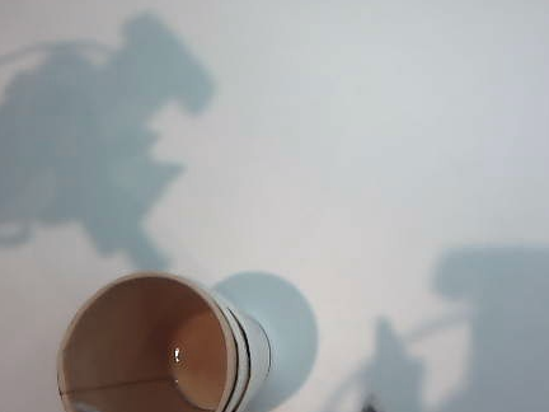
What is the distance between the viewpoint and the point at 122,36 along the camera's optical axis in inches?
16.68

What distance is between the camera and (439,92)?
0.365 meters

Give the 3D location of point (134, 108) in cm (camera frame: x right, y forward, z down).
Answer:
(-9.9, 40.9, -6.9)

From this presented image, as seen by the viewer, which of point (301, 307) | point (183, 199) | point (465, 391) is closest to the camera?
point (465, 391)

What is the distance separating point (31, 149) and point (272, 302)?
8.24 inches

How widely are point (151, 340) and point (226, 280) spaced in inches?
2.80

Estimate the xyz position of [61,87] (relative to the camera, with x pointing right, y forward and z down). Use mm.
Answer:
(-156, 426, -87)

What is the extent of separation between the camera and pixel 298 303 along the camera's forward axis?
357mm

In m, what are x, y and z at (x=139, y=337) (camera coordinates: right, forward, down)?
(-0.069, 0.299, 0.067)

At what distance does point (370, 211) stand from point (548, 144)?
0.114 metres

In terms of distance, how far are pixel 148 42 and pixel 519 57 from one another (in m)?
0.254

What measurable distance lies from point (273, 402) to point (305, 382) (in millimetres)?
22

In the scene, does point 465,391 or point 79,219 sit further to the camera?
point 79,219

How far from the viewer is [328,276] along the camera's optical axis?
35.7cm

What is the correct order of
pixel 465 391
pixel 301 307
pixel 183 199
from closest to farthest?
1. pixel 465 391
2. pixel 301 307
3. pixel 183 199

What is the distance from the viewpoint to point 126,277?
0.827ft

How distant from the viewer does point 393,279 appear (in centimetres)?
34.8

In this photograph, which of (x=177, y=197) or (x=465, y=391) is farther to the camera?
(x=177, y=197)

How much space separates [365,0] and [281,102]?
9.0cm

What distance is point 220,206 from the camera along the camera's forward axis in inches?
14.99

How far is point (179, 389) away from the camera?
33.1cm

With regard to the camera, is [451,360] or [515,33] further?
[515,33]

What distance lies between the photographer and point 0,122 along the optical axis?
1.412 feet
